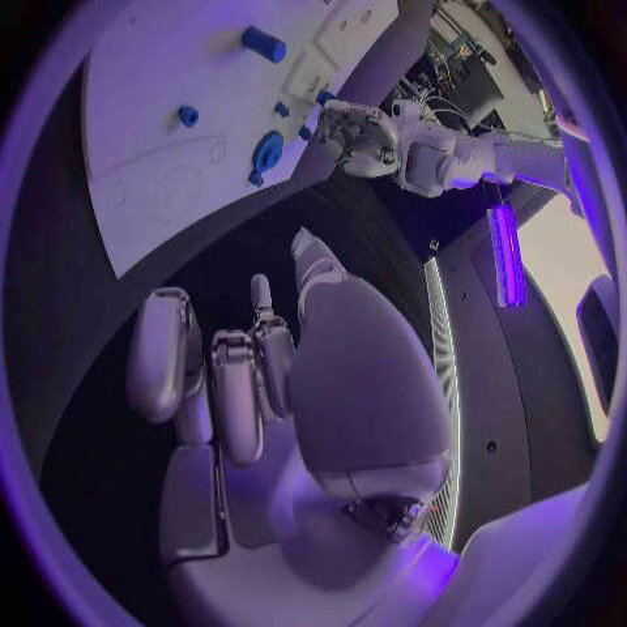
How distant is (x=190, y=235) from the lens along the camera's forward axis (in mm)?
237

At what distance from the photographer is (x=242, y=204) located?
0.317 metres

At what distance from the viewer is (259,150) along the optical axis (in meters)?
0.214

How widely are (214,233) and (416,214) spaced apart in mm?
2863

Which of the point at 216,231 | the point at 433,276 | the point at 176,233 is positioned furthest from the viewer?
the point at 433,276

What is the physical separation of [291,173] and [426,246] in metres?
2.842

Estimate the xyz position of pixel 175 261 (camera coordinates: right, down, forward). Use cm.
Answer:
(-21.9, -6.8, 24.0)

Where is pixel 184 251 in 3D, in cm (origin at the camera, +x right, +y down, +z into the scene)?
(-20.7, -8.3, 24.8)

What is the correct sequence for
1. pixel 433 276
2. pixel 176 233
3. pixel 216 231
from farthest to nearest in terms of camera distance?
1. pixel 433 276
2. pixel 216 231
3. pixel 176 233

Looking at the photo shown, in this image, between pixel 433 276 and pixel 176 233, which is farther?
pixel 433 276

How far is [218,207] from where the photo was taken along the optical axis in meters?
0.241

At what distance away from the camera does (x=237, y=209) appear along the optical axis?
1.041ft

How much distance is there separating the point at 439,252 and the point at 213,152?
10.473 ft

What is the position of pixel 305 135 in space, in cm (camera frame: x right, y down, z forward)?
(-0.6, -26.8, 26.9)

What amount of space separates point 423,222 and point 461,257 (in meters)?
0.725

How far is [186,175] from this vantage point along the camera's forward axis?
5.71 inches

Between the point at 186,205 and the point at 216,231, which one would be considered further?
the point at 216,231

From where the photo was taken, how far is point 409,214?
227.1cm

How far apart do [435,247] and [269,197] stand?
2.938 m

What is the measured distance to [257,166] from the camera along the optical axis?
0.235 m

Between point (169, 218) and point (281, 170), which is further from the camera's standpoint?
point (281, 170)

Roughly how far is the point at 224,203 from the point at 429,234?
3.007 meters

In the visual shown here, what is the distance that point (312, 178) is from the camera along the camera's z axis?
1.870 feet
